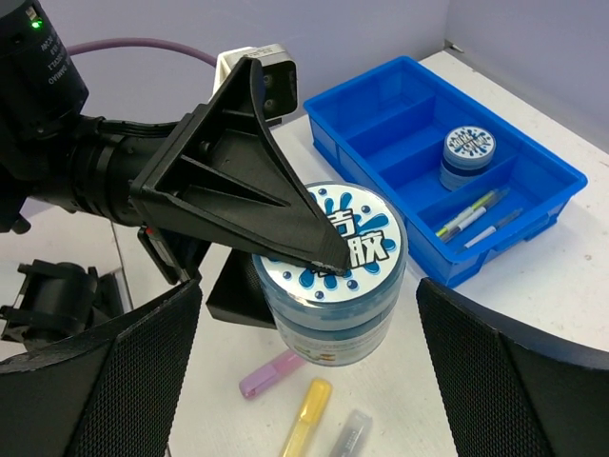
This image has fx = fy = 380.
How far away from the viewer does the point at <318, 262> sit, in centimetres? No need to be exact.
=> 14 centimetres.
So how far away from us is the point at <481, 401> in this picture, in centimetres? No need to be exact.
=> 9 centimetres.
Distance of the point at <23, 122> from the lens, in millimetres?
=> 177 millimetres.
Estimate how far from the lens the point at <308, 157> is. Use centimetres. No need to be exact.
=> 62 centimetres.
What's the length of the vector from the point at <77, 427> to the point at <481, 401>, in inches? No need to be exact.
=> 4 inches.
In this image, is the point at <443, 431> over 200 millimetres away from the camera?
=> Yes.
